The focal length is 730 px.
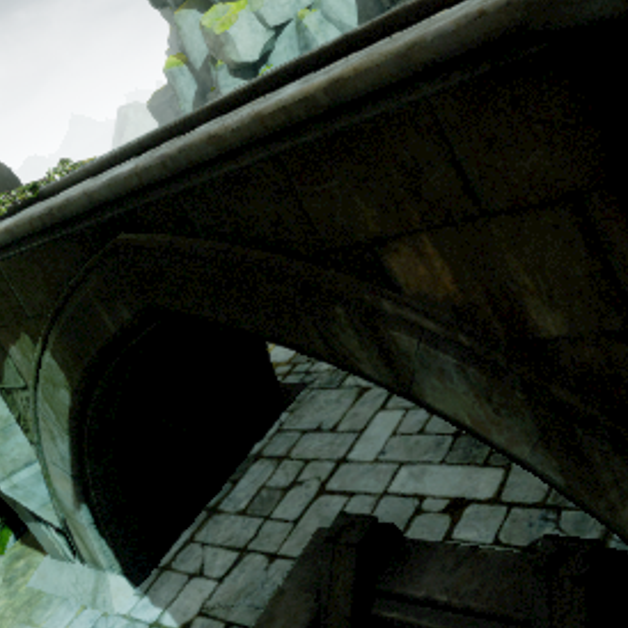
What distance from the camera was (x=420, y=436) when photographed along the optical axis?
33.9 feet

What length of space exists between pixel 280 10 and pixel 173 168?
38.0 meters

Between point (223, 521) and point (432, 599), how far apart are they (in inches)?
140

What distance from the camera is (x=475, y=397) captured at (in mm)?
5079

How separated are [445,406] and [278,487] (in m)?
5.90

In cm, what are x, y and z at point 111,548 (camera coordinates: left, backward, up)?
(274, -999, -300)

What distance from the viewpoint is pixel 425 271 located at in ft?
16.0

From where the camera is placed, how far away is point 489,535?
8.37 meters

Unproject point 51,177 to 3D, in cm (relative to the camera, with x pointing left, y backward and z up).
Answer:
(492, -1289, 255)

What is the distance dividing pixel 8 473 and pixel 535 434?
291 inches

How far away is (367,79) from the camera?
4097 millimetres

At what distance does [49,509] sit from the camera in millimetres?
10272

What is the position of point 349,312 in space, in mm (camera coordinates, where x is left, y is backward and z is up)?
(-197, -5218, 51)

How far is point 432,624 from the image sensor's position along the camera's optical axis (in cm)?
780

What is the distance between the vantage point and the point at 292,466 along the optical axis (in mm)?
11033

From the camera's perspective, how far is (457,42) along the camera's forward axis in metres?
3.75
